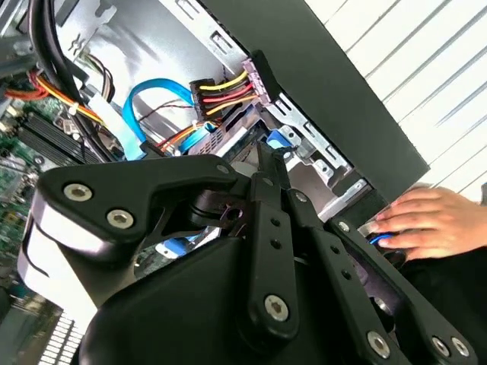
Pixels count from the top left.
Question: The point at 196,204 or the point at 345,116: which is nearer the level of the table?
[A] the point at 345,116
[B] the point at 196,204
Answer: A

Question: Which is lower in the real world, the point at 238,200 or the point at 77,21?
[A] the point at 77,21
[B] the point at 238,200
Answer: A

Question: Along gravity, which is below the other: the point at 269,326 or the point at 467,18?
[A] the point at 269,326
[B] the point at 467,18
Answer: B

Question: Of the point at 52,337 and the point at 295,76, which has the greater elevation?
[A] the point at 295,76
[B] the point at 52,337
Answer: A

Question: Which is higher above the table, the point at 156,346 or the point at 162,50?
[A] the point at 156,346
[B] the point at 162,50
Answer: A

